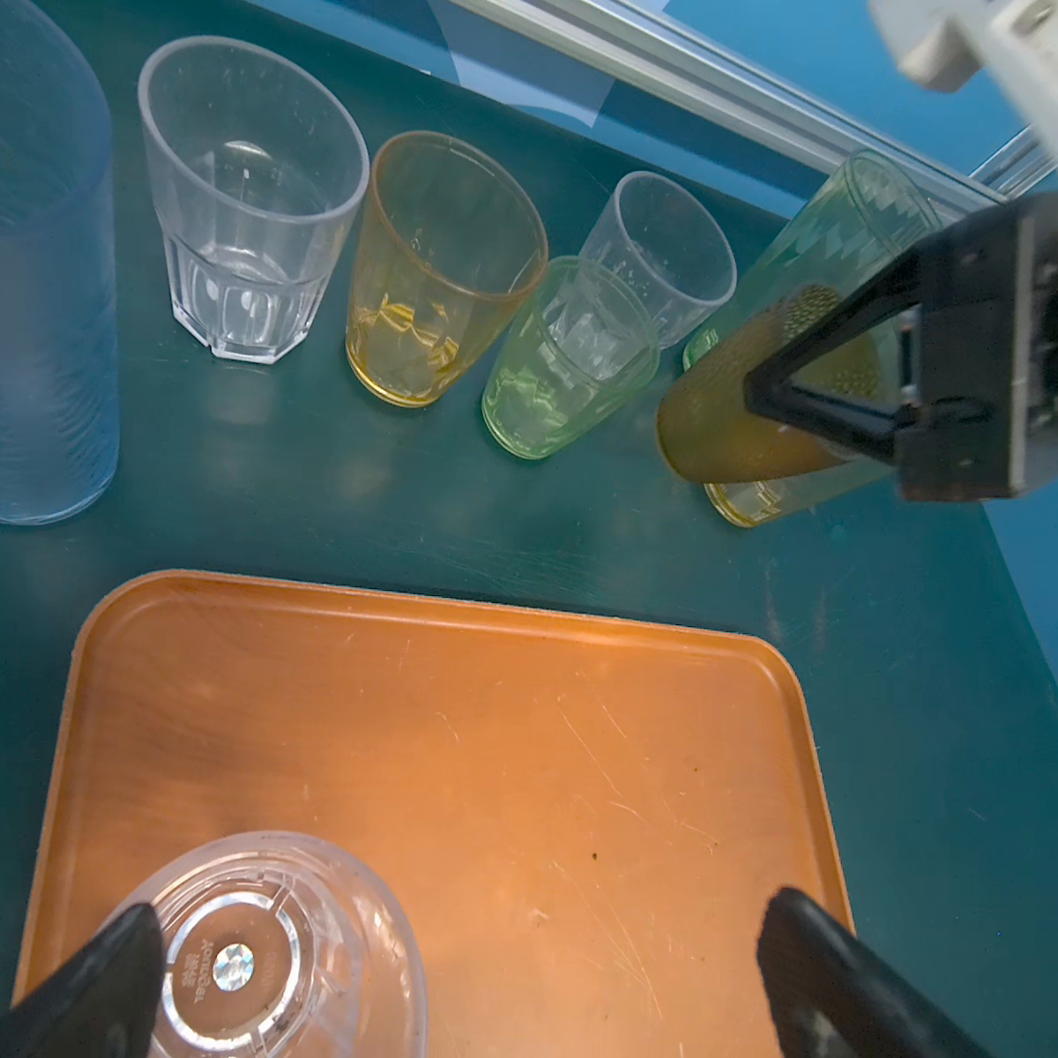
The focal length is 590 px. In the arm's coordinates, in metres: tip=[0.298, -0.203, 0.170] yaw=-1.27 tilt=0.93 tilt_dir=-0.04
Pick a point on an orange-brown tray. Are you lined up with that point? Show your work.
Orange-brown tray: pixel (448, 733)
Spot straight below the gripper: (337, 895)
Offset right in the image: about 0.066 m
Offset up in the image: about 0.054 m
Image right, in the arm's axes = (cos(yaw), sin(yaw)) = (cos(-1.27), sin(-1.27)) = (0.296, -0.955)
Image up, in the arm's axes = (-sin(yaw), cos(yaw)) = (0.955, 0.296)
Move = offset right * image right + offset up * image up = 0.066 * (0.296, -0.955) + 0.054 * (0.955, 0.296) = (0.071, -0.047) m
New position = tip + move = (0.298, -0.203) + (0.071, -0.047) = (0.369, -0.250) m
Distance to move = sqrt(0.071^2 + (-0.047)^2) = 0.085 m
Lined up (within 0.02 m)? 0.085 >= 0.02, so no
